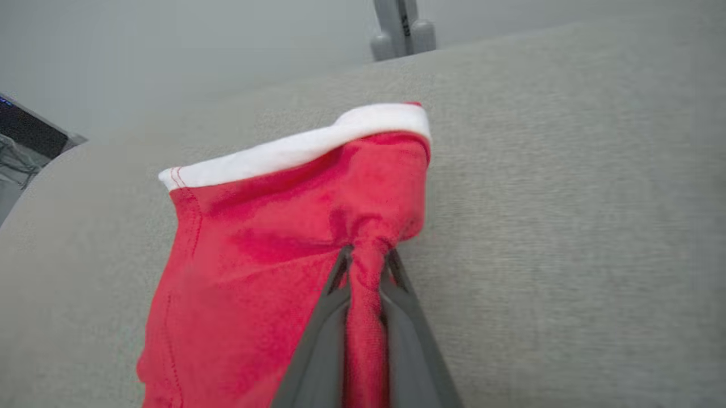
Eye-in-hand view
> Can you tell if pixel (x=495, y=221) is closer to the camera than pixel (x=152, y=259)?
Yes.
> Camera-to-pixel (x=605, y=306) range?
Looks like 12.3 cm.
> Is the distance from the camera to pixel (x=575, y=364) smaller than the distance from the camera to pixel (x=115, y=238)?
Yes.
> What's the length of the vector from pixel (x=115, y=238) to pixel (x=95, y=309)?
Roughly 7.2 cm.
